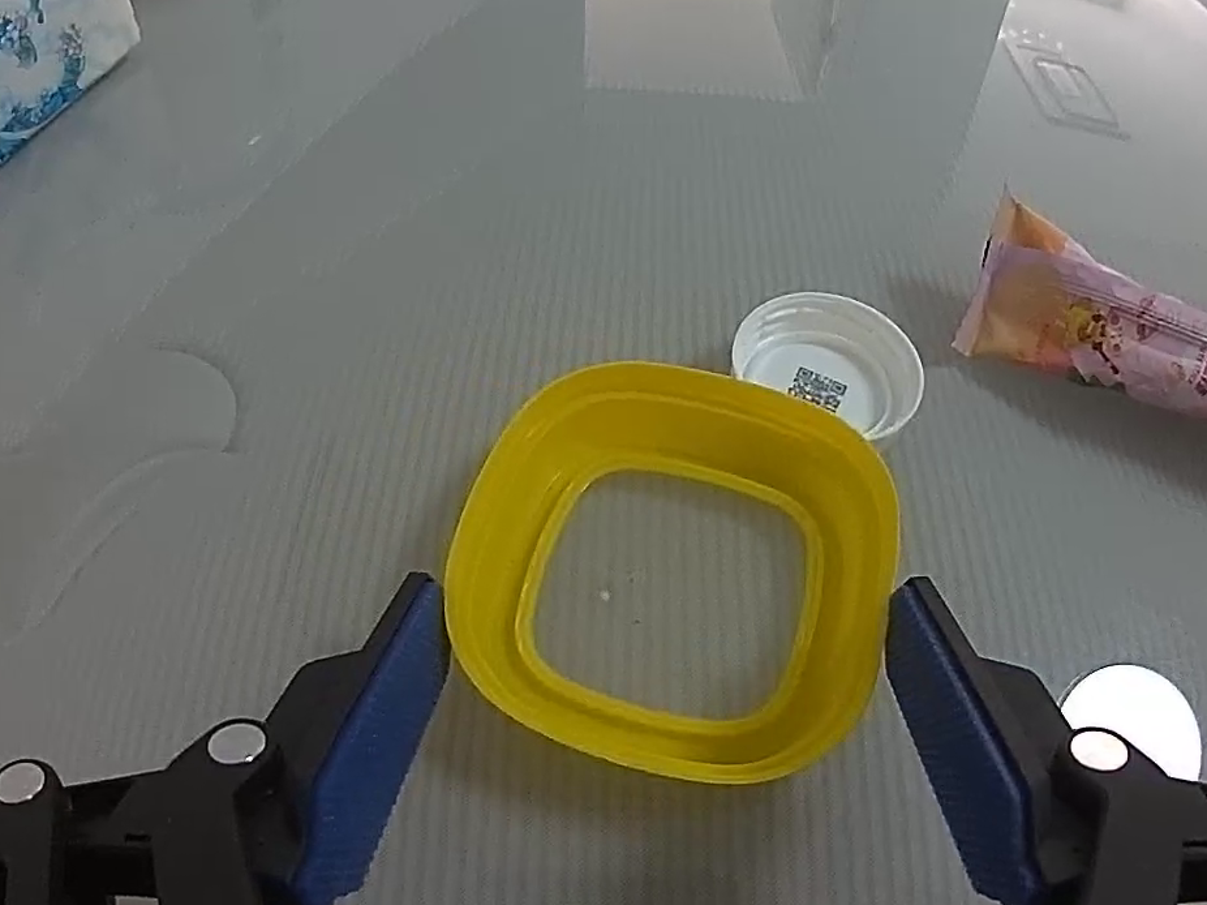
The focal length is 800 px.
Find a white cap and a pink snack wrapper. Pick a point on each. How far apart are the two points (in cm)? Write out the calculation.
White cap: at (833, 373), depth ≈ 17.2 cm
Pink snack wrapper: at (1165, 360), depth ≈ 16.0 cm
Gap in the image plane ≈ 7.9 cm
Depth gap = 17.2 - 16.0 = 1.2 cm
Distance = sqrt(gap in the image plane^2 + depth gap^2) = sqrt(7.9^2 + 1.2^2) = 8.0 cm
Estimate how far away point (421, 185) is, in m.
0.21
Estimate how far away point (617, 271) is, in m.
0.20
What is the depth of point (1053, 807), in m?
0.07
